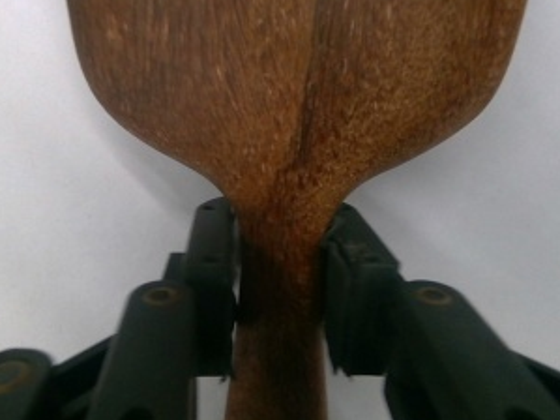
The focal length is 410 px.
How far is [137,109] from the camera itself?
0.206ft

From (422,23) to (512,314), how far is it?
0.292 ft

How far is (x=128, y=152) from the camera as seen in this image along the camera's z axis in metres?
0.104

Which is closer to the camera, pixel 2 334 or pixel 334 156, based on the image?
pixel 334 156

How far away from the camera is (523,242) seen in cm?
11.3

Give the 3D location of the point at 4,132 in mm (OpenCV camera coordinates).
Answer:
(-74, -21, 102)

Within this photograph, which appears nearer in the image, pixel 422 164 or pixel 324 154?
pixel 324 154

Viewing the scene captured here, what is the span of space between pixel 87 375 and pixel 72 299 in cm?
5.9

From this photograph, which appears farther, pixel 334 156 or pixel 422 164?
pixel 422 164

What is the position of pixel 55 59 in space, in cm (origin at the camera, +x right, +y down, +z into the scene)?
(-5.8, -3.9, 9.9)

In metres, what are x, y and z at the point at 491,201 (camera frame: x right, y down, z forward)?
(0.054, -0.002, 0.111)

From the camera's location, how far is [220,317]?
0.218 feet

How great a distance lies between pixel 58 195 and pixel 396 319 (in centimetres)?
9.0

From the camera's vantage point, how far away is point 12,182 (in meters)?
0.104

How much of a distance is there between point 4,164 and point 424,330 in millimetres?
108

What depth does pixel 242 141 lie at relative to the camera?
0.064 m

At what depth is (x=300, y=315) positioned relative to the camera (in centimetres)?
7.6

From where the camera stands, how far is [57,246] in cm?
10.8

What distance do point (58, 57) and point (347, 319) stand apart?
0.309 feet

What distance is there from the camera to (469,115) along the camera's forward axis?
64mm
